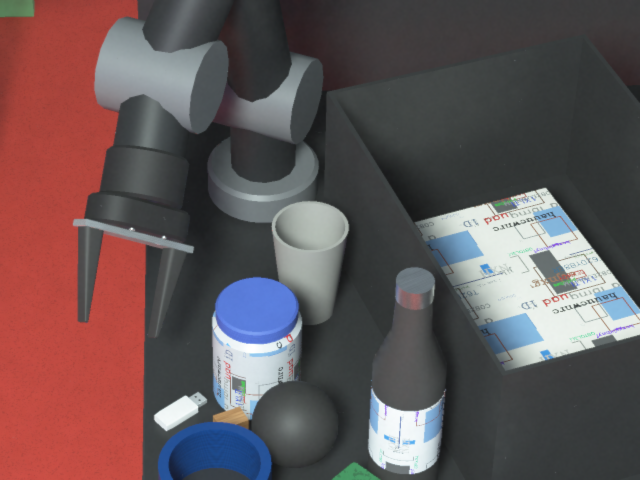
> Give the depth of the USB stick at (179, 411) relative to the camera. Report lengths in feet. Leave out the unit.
6.0
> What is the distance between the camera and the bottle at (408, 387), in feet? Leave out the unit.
5.5
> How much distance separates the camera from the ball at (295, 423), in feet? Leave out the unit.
5.7
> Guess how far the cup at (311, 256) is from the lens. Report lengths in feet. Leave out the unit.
6.1
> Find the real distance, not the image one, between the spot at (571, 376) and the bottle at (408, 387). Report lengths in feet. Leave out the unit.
0.4
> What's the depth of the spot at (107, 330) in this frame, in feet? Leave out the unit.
10.6
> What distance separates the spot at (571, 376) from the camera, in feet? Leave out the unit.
5.5
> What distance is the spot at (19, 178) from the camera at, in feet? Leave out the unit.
11.4
